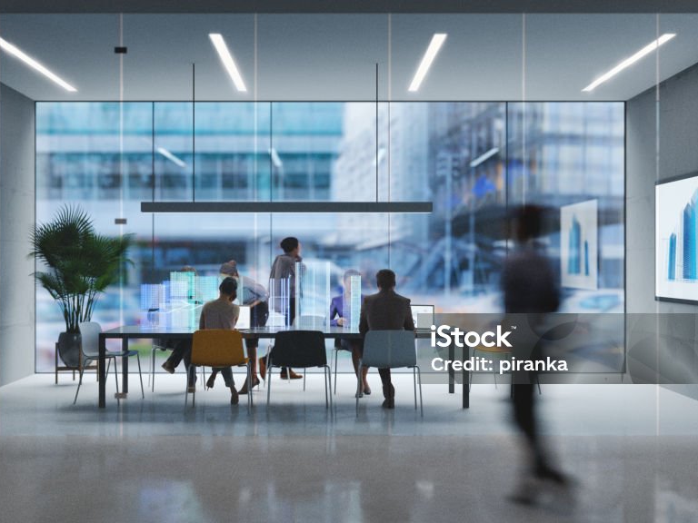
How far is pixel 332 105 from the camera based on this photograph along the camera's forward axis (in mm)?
8599

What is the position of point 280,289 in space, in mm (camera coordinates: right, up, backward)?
(-744, -301, -7468)

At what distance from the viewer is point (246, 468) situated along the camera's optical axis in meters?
4.53

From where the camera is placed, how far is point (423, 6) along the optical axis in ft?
17.9

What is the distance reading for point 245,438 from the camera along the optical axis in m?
5.34

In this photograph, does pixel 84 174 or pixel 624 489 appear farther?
pixel 84 174

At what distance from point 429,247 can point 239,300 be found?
2.47 m

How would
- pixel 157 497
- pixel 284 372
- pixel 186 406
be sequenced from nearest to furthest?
1. pixel 157 497
2. pixel 186 406
3. pixel 284 372

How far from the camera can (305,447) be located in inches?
201

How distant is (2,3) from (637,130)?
6701mm

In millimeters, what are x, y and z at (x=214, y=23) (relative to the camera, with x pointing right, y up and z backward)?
(-1134, 2017, -5810)

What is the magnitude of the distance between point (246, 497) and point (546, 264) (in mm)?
5613

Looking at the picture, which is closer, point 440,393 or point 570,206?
point 440,393

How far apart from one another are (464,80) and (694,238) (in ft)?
9.19

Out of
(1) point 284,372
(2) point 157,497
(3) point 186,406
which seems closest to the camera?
(2) point 157,497

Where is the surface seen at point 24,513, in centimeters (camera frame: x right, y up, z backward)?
(-173, -134, -362)

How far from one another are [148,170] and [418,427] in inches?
195

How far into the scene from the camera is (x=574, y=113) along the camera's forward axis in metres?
8.44

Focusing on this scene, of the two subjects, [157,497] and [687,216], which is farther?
[687,216]

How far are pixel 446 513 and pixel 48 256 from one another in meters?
5.64

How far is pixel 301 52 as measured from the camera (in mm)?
6532

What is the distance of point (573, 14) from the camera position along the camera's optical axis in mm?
5680

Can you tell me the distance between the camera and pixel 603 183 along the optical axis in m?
8.49
